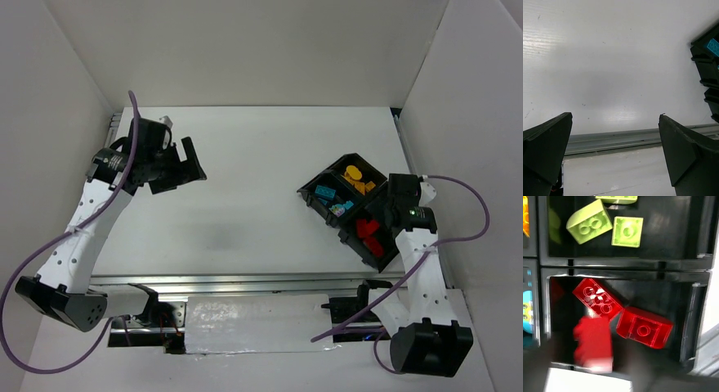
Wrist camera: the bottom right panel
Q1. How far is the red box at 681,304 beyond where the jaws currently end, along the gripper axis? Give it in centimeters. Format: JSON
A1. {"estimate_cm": 7.8}

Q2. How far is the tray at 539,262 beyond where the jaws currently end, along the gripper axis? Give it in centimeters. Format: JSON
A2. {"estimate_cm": 9.3}

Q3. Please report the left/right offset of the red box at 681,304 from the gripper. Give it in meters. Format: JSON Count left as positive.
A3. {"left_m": -0.108}

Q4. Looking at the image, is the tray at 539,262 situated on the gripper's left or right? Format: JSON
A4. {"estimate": "left"}

